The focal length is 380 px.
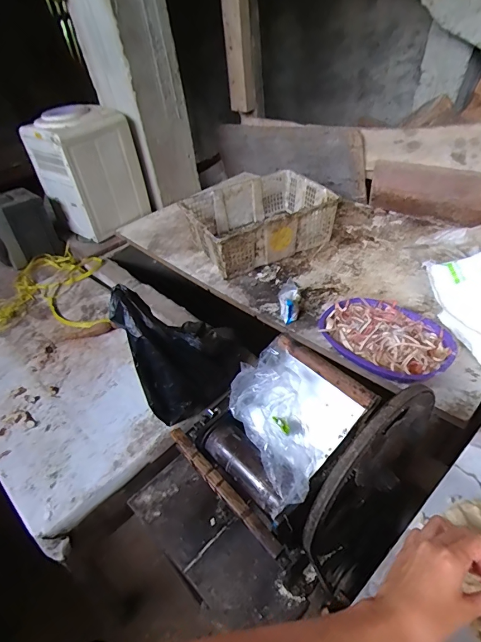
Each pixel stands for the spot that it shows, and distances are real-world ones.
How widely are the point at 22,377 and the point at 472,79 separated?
2.772m

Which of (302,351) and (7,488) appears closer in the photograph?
(302,351)

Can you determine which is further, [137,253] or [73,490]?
[137,253]

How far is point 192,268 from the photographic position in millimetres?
1327

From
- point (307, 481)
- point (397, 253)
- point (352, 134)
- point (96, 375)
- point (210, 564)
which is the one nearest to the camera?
point (307, 481)

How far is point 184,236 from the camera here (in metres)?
1.477

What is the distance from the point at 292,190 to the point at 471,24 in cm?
141.8

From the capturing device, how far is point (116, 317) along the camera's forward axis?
32.40 inches

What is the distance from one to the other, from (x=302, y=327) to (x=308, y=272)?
26.4cm

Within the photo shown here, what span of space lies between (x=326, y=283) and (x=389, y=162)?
1.985 feet

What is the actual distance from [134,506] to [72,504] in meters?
0.135

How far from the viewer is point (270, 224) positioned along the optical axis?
3.927 feet

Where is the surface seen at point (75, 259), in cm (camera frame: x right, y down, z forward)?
(-66.3, -24.5, 153.2)

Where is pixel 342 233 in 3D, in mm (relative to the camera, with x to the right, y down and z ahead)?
(374, -323, 1406)

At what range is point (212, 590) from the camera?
24.51 inches

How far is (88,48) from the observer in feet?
4.791

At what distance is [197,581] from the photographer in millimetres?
638

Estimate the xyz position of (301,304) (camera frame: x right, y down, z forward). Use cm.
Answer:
(17.9, -4.8, 111.9)

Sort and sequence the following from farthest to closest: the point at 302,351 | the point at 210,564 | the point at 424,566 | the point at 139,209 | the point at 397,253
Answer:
the point at 139,209 > the point at 397,253 > the point at 210,564 > the point at 302,351 > the point at 424,566

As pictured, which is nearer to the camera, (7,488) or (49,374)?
(7,488)

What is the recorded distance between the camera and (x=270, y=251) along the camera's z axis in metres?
1.263

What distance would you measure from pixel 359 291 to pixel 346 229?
0.378 metres

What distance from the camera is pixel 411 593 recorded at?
1.075 feet
